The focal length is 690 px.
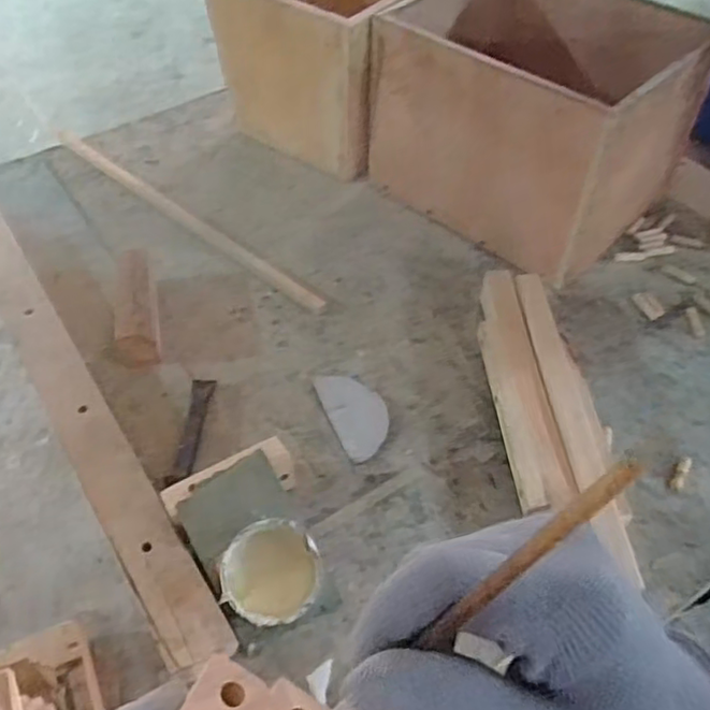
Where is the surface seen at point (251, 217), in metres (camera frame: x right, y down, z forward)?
(-0.148, -0.196, 0.994)

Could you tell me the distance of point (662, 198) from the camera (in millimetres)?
998

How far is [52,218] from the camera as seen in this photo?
3.239ft

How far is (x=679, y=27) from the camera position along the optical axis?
862 millimetres

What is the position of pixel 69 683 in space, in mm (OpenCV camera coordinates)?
(-506, 583, 1206)

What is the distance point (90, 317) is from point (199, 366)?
0.159 m

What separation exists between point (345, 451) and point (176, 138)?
0.653 m

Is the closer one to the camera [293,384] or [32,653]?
[293,384]

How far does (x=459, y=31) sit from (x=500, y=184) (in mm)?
340

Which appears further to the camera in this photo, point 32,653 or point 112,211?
point 32,653

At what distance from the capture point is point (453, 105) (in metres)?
0.843

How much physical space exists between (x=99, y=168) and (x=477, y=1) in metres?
0.610

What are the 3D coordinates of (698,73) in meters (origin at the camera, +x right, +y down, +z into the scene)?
(0.407, -0.334, 0.843)

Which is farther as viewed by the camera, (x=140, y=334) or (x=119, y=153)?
(x=119, y=153)

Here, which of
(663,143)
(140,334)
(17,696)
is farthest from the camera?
(17,696)

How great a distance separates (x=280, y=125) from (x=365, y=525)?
0.634m

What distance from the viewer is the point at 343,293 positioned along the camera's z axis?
2.879ft

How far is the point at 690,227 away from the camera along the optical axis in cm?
95.7

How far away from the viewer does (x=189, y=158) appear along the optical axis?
1074 millimetres

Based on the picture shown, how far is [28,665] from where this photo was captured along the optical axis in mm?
1112

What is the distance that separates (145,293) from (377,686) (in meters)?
0.687

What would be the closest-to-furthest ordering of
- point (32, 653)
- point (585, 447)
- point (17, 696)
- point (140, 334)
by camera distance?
point (585, 447) < point (140, 334) < point (17, 696) < point (32, 653)

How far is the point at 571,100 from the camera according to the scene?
73.0 centimetres
